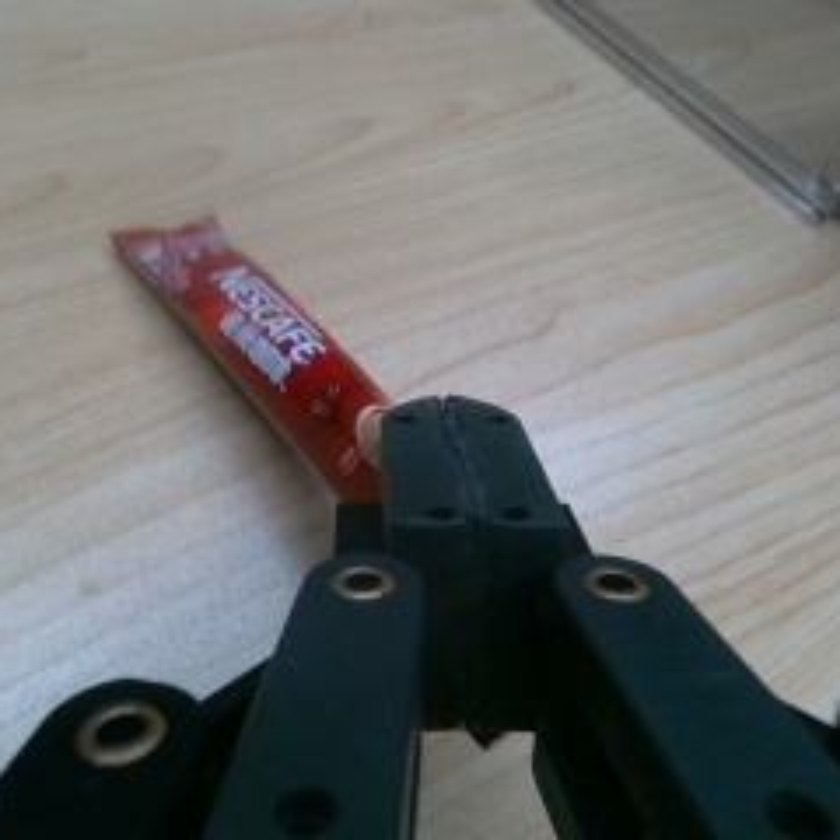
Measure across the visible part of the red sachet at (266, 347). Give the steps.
Actual span ≈ 1.9 cm
Edges: (233, 377), (306, 312)
Span in pixels = √((306 - 233)² + (377 - 312)²) = 98 px
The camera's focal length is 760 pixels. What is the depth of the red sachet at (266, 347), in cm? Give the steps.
Depth = focal length · actual span / span in pixels = 760 · 1.9 / 98 = 14.7 cm
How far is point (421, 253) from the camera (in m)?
0.196
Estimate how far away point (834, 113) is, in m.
0.264
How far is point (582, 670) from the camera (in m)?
0.067
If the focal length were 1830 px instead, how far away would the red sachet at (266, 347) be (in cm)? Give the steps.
Depth = focal length · actual span / span in pixels = 1830 · 1.9 / 98 = 35.5 cm
